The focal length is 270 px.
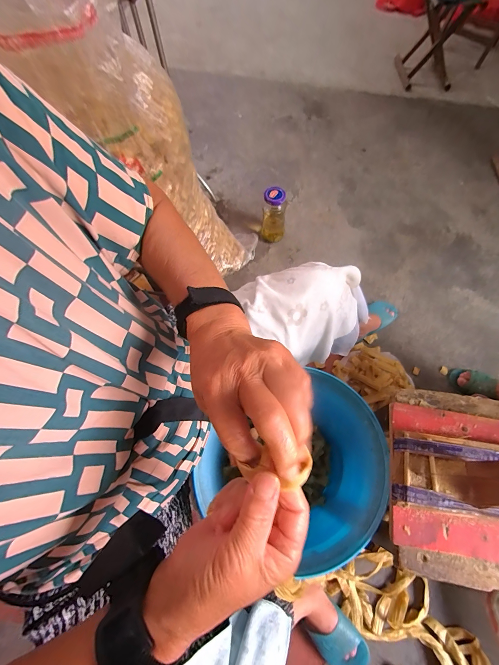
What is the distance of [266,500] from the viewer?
172 mm

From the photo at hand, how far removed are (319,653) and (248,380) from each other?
735 mm

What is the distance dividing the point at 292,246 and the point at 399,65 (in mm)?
1535

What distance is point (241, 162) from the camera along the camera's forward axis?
1.350 m

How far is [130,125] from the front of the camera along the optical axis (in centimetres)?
51.1

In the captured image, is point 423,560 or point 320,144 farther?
point 320,144

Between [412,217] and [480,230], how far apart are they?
11.23 inches

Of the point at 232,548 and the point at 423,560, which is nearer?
the point at 232,548

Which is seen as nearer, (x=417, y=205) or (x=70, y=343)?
(x=70, y=343)

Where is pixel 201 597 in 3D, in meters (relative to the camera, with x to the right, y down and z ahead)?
(-0.029, 0.168, 0.159)

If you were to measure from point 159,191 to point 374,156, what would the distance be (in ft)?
4.453

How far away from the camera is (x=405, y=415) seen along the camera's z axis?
33.8 cm

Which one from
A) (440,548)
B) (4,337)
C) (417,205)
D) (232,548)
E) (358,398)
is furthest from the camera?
(417,205)

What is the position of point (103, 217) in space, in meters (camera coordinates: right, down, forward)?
(-0.128, -0.100, 0.276)

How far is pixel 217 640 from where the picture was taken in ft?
1.060

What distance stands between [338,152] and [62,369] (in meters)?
1.452

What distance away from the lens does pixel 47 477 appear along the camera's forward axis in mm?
227

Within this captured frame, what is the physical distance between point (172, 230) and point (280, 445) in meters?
0.259

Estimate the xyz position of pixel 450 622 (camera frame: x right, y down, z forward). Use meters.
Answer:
(0.461, 0.665, 0.511)

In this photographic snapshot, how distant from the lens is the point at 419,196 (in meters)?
1.200

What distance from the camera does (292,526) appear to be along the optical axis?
0.178 meters

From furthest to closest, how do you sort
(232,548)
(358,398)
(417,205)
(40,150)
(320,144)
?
(320,144), (417,205), (358,398), (40,150), (232,548)

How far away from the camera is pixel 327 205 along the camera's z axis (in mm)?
1156
